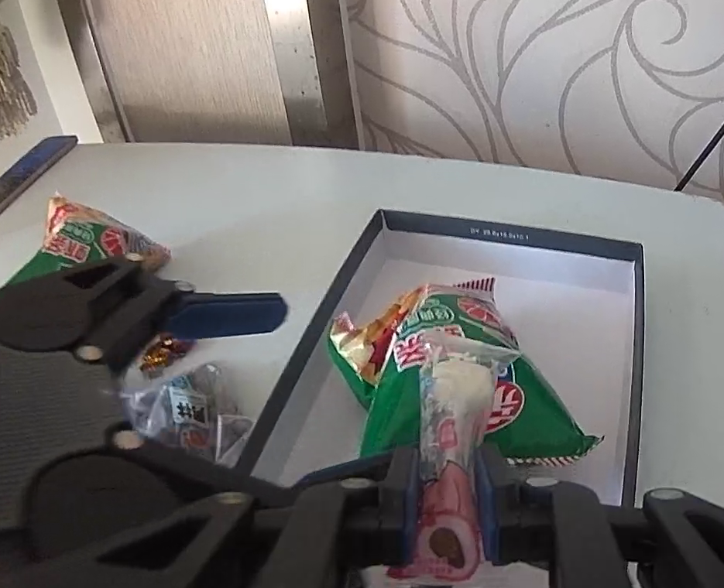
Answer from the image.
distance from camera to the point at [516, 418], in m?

0.229

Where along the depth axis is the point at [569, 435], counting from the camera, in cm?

22.9

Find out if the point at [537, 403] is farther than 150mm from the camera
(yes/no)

yes

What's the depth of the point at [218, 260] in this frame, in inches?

17.0

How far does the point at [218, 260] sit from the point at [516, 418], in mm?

277

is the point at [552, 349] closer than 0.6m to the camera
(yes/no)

yes

